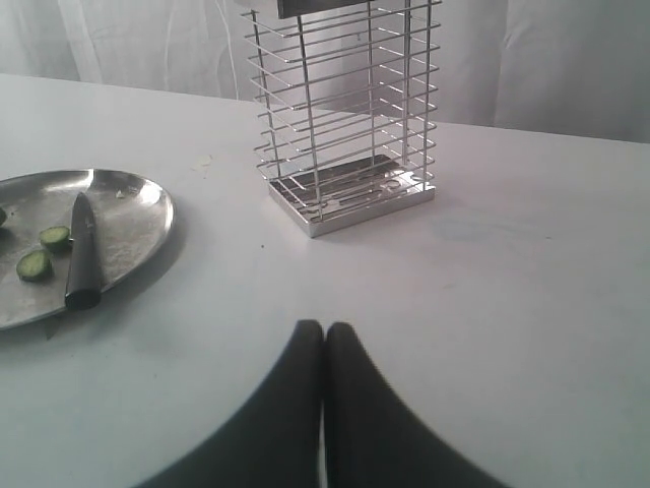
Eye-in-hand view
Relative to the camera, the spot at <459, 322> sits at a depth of 36.1 cm.
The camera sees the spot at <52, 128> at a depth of 75.1 cm.
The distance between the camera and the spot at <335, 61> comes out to 81.0 cm.
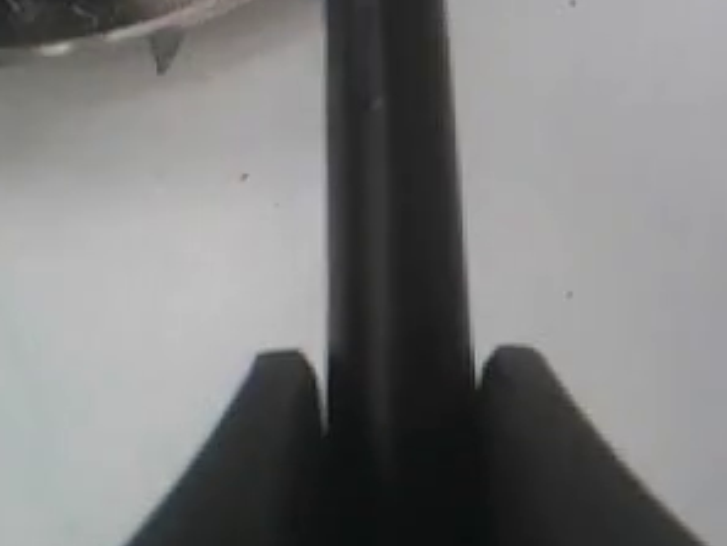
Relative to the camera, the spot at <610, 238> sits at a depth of 25.1 cm.
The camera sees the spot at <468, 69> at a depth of 25.6 cm.
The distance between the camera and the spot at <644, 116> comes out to 25.4 cm.
